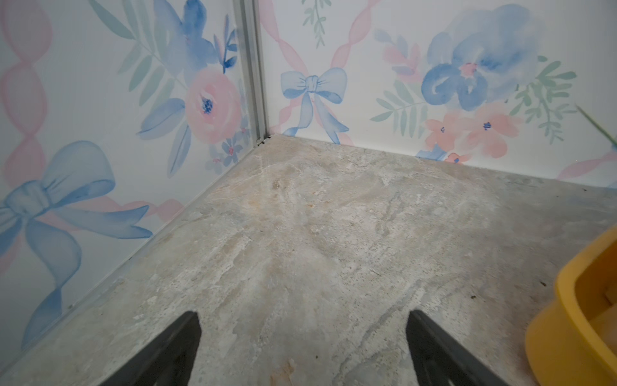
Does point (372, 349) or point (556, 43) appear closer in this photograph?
point (372, 349)

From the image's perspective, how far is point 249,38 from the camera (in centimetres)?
40.9

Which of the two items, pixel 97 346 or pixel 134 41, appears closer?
pixel 97 346

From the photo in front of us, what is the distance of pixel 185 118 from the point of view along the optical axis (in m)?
0.33

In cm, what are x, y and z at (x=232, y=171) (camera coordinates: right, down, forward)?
(-12.5, -4.1, 37.5)

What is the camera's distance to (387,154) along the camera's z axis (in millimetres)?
419

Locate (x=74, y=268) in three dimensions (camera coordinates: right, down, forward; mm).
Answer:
(-252, 73, 235)

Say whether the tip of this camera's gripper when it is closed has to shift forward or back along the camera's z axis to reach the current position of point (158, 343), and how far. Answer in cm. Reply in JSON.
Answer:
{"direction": "back", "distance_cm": 2.3}

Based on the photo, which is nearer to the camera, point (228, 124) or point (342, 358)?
point (342, 358)

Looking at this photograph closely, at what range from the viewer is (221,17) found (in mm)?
363

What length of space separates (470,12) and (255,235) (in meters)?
0.43

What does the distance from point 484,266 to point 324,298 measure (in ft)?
0.59

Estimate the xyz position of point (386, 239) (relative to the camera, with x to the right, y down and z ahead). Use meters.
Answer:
(0.100, 0.049, 0.262)

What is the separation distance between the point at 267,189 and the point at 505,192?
0.37m

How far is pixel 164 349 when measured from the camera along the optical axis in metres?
0.07

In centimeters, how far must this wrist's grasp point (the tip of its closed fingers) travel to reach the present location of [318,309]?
11.4

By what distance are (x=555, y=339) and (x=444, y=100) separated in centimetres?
35.8

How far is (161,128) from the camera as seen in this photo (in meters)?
0.30

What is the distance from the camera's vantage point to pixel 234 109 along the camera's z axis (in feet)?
1.43

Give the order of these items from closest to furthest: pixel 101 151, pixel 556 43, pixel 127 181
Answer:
1. pixel 101 151
2. pixel 127 181
3. pixel 556 43

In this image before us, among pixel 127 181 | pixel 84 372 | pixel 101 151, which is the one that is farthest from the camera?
pixel 127 181

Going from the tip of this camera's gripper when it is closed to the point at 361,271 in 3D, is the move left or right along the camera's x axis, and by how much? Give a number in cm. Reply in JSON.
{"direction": "right", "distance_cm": 6.0}

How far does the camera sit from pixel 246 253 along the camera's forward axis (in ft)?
0.81

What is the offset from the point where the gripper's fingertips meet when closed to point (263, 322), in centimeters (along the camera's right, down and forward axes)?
(-3.6, 5.3, 9.4)

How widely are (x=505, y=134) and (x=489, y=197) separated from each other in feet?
0.45

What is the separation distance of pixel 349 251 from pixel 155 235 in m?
0.28

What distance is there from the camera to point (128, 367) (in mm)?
62
